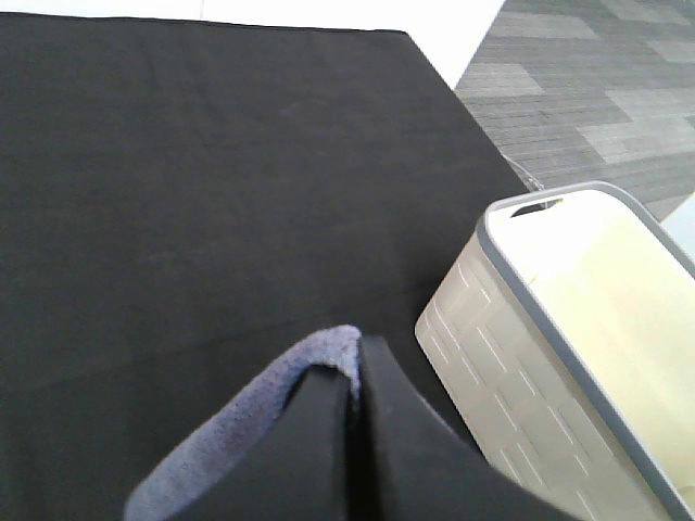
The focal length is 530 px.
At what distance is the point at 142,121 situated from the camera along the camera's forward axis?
2.465 feet

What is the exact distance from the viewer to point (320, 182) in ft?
2.590

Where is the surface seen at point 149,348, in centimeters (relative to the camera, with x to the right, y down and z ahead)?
(-20.3, 11.6, 55.7)

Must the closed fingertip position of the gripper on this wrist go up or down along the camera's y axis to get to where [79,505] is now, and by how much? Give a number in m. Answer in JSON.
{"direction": "down", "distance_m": 0.195}

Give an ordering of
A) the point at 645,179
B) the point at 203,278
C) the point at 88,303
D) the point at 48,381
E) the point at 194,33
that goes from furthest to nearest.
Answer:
the point at 645,179, the point at 194,33, the point at 203,278, the point at 88,303, the point at 48,381

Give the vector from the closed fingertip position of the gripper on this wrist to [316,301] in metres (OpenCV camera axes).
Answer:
(-0.036, 0.048, 0.538)

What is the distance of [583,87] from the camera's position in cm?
290.3

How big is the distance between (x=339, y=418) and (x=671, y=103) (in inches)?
143.96

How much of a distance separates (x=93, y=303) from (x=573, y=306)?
59.0 cm

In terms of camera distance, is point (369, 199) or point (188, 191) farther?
point (369, 199)

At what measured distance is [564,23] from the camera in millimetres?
3370

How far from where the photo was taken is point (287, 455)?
0.243 ft

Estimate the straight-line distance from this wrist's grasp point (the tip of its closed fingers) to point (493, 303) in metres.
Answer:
0.435

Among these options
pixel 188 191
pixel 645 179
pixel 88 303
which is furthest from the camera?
pixel 645 179

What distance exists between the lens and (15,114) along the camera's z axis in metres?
0.687

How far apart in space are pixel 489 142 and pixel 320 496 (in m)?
0.999

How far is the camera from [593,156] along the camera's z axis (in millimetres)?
2478

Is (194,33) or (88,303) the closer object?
(88,303)

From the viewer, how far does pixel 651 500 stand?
16.67 inches

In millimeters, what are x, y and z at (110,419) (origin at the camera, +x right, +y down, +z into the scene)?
(-220, 171, 505)

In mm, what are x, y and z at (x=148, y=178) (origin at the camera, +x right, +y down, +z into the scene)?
(-254, -75, 692)

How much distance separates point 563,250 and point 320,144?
0.387m

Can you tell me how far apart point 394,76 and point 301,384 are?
100.1 centimetres

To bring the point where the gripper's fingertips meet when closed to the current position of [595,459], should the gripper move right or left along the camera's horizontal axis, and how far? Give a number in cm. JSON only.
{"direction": "right", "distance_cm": 21.3}

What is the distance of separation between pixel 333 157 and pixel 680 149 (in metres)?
2.653

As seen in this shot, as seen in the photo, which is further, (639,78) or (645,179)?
(639,78)

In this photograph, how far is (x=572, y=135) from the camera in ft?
8.326
